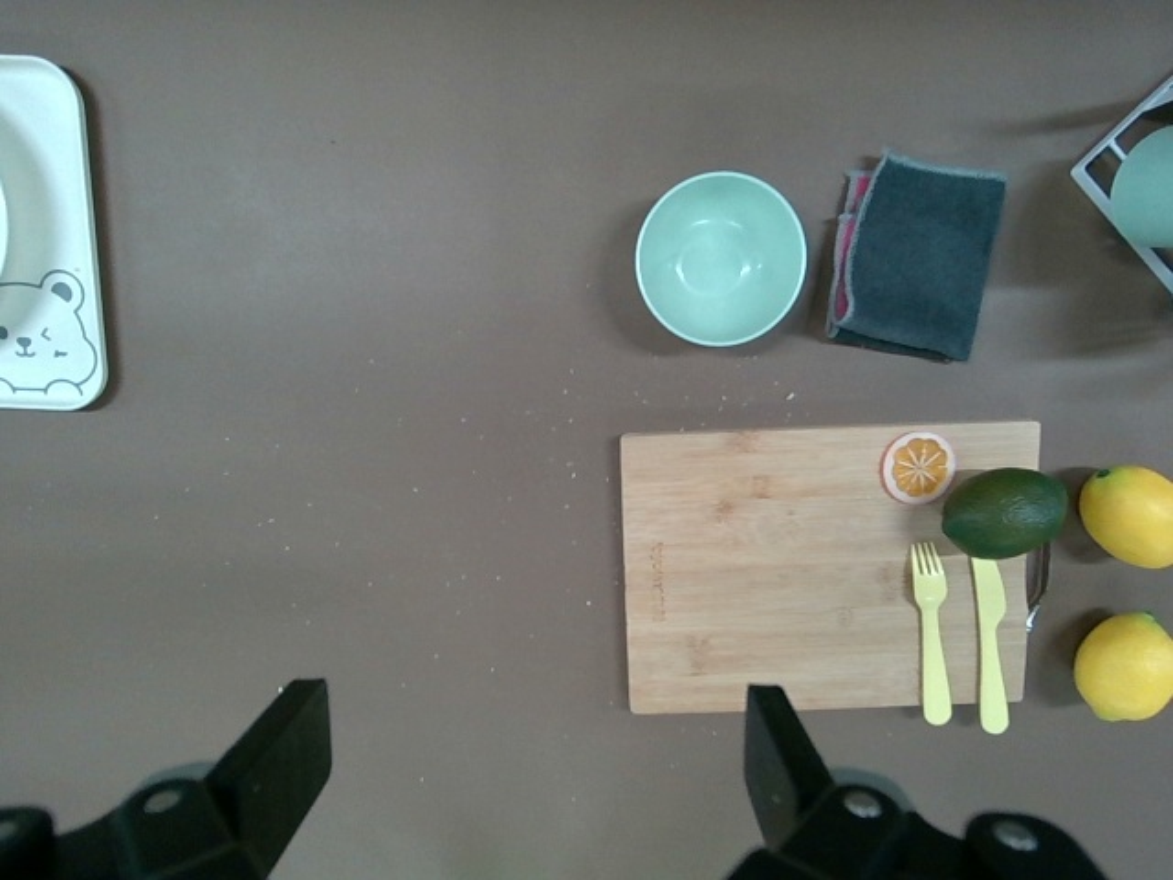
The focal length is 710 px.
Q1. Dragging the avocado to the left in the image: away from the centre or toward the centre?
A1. toward the centre

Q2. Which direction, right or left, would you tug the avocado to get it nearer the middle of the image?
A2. left

